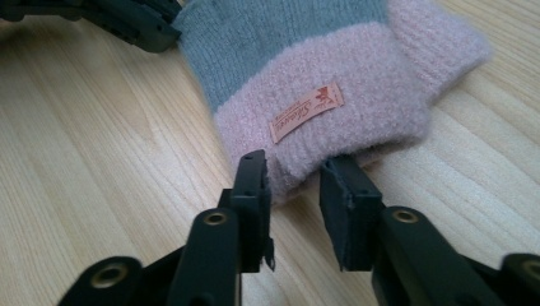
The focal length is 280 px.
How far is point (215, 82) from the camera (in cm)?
14.4
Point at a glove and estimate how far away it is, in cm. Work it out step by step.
Location: (285, 58)
Opposite edges: (213, 111), (391, 32)
Size in the image = sqrt((391 - 213)^2 + (111 - 32)^2) = 195 px
True size: about 8.7 cm
Distance from the camera = focal length * true size / size in the image = 280 * 8.7 / 195 = 12.5 cm
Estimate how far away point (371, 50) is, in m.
0.10
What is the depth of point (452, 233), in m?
0.11
